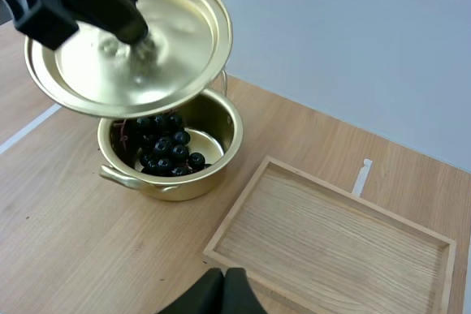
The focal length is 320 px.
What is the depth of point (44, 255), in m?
0.342
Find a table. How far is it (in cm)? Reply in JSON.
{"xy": [74, 234], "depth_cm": 35.9}
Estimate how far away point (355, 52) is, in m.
0.413
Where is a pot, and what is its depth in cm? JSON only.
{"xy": [175, 192], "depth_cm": 36.4}
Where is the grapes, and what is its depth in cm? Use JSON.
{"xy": [166, 148], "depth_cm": 37.5}
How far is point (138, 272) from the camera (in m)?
0.344
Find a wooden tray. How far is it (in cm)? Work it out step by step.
Position in the image: (325, 234)
Endpoints: (233, 204), (447, 313)
Size in pixels = √((447 - 233)² + (313 - 204)²) = 240 px
True size ≈ 25.9 cm
Depth = focal length · true size / size in pixels = 320 · 25.9 / 240 = 34.5 cm
